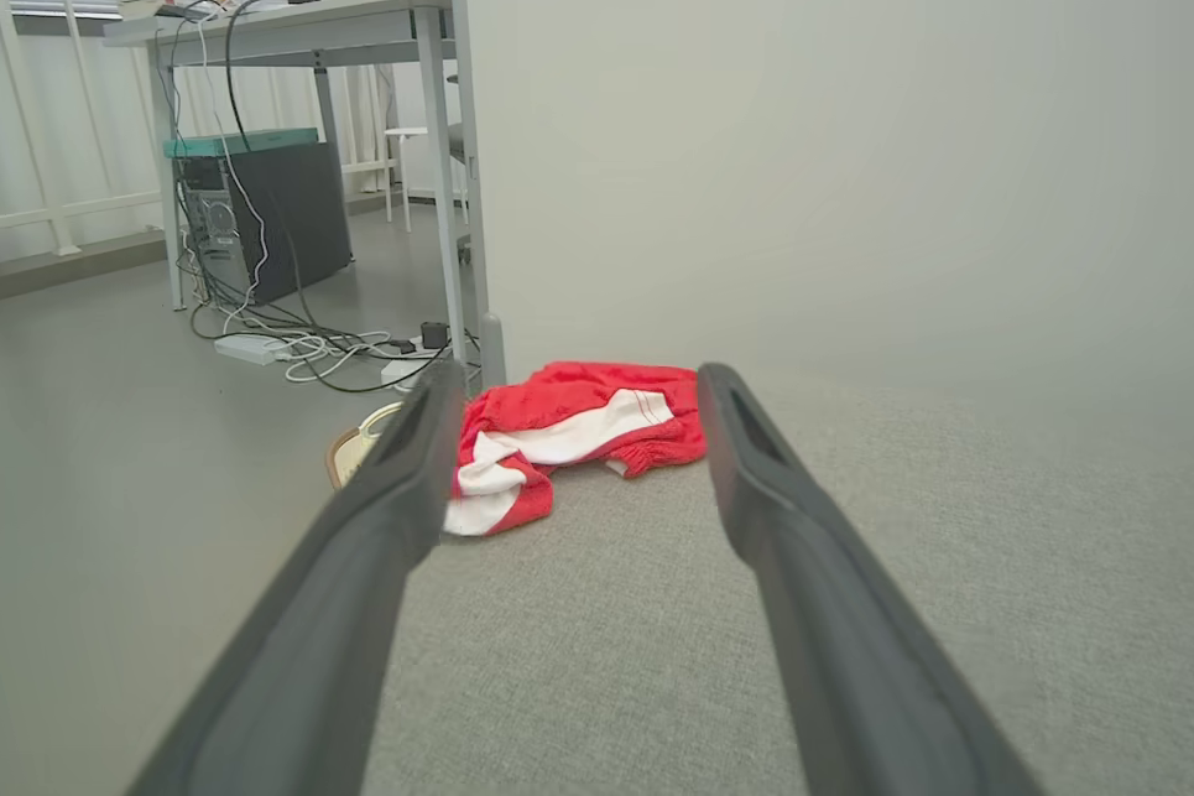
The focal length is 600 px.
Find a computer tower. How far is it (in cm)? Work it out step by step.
Position in the image: (287, 176)
Opposite edges: (188, 229), (341, 196)
Size in pixels = √((341 − 188)² + (229 − 196)²) = 157 px
True size ≈ 47.2 cm
Depth = focal length × true size / size in pixels = 600 × 47.2 / 157 = 180.4 cm
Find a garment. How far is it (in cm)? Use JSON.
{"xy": [590, 411], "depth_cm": 40.3}
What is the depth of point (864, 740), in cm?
5.1
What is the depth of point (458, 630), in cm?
27.9
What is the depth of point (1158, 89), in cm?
56.6
